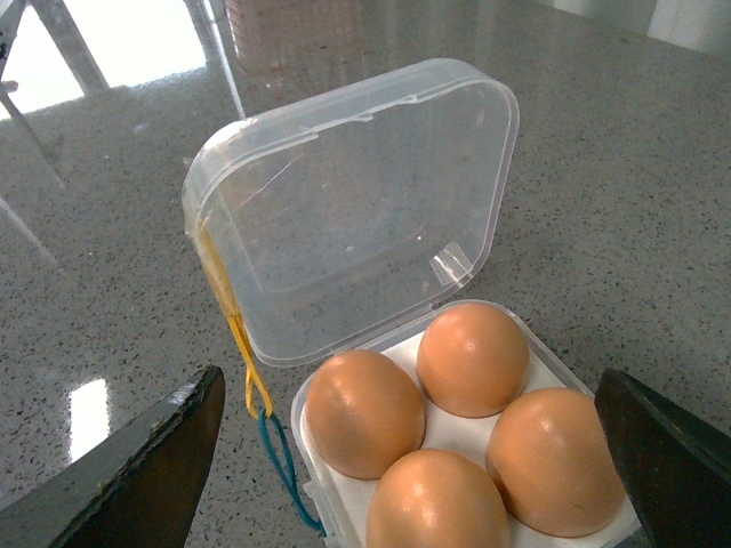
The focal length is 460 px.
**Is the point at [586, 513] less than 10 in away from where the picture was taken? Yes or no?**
yes

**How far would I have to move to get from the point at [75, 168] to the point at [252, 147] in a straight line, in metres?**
0.382 m

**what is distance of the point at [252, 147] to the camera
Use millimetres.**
113 mm

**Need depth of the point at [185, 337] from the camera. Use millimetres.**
249 mm

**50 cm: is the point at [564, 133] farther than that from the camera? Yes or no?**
no

